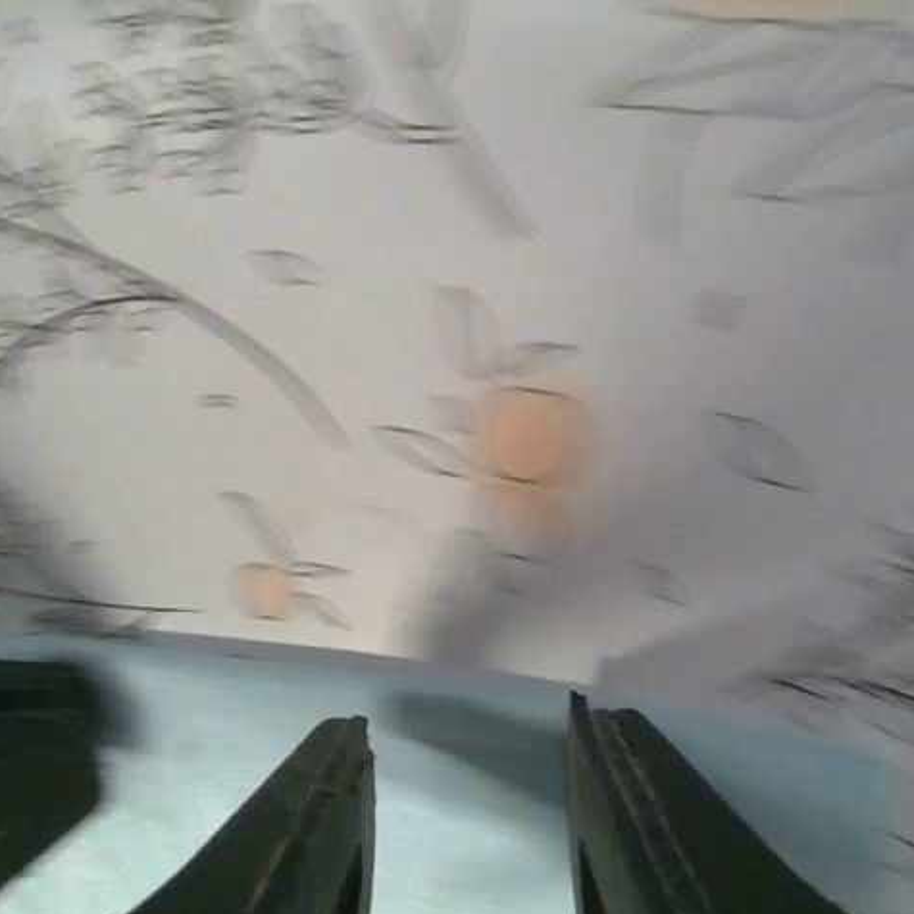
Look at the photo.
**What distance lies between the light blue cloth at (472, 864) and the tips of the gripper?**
21 millimetres.

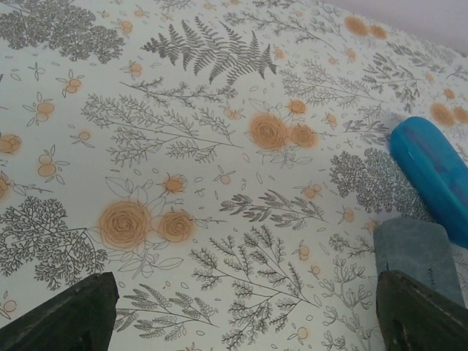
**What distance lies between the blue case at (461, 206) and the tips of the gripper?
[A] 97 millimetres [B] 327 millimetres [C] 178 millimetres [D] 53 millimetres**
[B]

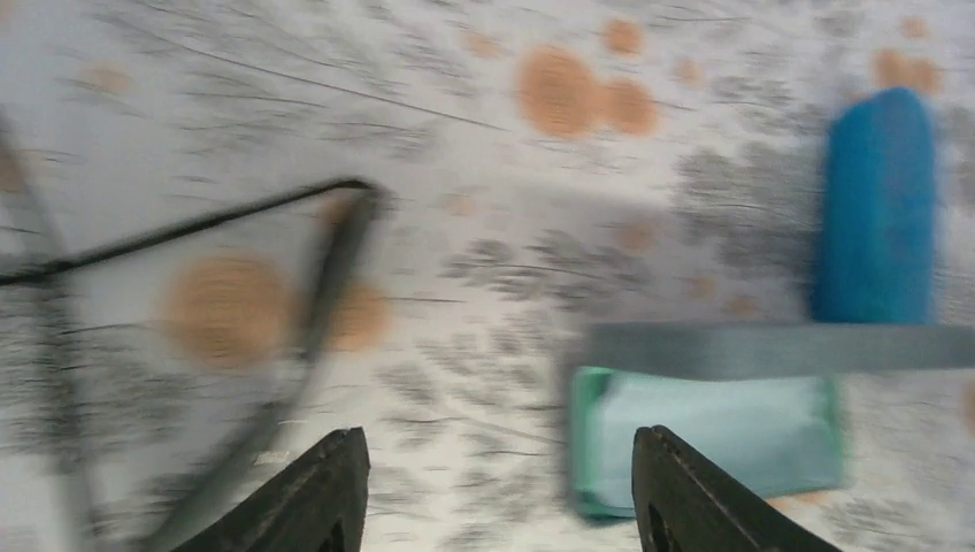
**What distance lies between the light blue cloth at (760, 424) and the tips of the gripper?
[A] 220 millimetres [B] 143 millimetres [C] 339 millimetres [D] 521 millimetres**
[A]

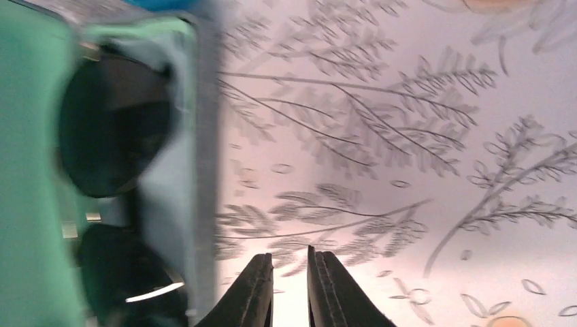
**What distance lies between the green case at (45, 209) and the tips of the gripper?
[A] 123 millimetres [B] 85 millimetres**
[A]

